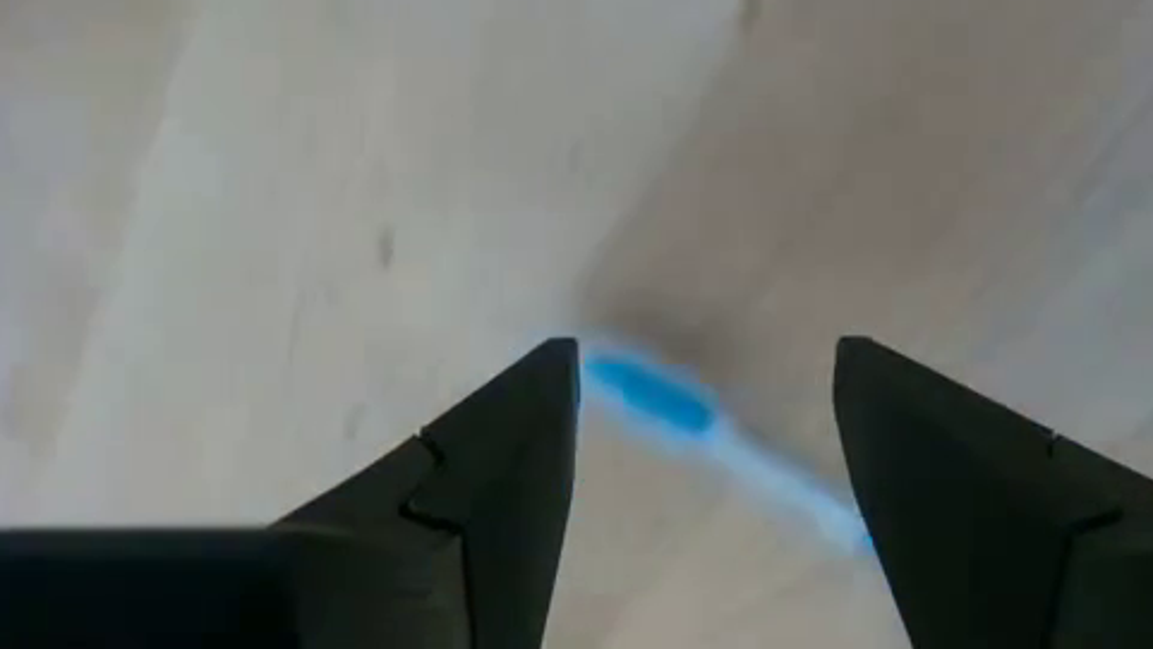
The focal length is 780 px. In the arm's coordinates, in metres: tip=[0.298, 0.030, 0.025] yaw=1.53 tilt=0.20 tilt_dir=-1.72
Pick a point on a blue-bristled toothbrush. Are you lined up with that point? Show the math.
Blue-bristled toothbrush: pixel (667, 408)
Where the gripper would land: (722, 276)
Error right in the image: about -0.009 m
Error up in the image: about -0.026 m
Image right, in the arm's axes = (cos(yaw), sin(yaw)) = (cos(1.53), sin(1.53)) = (0.041, 0.999)
Image up, in the arm's axes = (-sin(yaw), cos(yaw)) = (-0.999, 0.041)
Move = error right * image right + error up * image up = -0.009 * (0.041, 0.999) + (-0.026) * (-0.999, 0.041) = (0.026, -0.010) m
New position = tip + move = (0.298, 0.030) + (0.026, -0.010) = (0.324, 0.020) m
Length of the move = sqrt(0.026^2 + (-0.010)^2) = 0.028 m
Lined up (within 0.02 m)? 0.028 >= 0.02, so no
